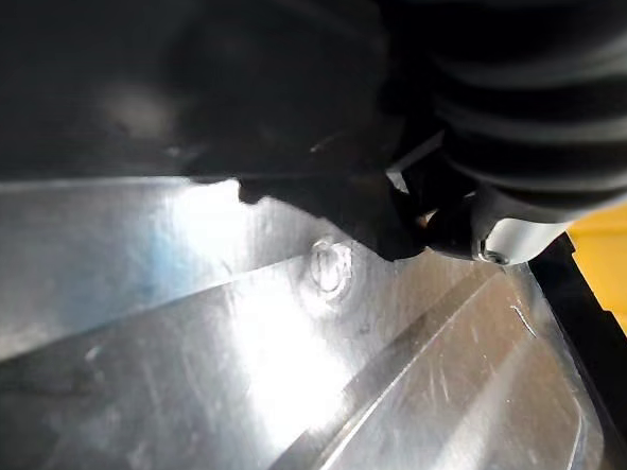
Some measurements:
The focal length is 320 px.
From the look of it, the spot at (354,148) is 7.1cm from the camera.
From the look of it, the spot at (514,247) is 6.8cm from the camera.
The vector from the spot at (354,148) to the spot at (70,375) has a length of 6.2cm.
